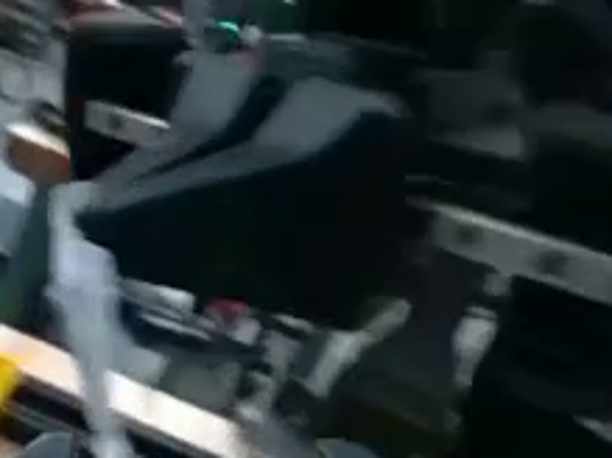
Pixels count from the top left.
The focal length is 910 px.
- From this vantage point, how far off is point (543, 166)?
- Around 21.9 cm.
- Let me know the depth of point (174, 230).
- Roughly 19.8 cm.
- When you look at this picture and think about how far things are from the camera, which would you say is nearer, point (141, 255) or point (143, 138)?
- Closer: point (141, 255)
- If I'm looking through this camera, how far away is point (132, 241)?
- Looks like 19.2 cm.
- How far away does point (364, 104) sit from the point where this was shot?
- Somewhere near 21.9 cm.
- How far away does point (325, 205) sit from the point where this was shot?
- Close to 21.8 cm.
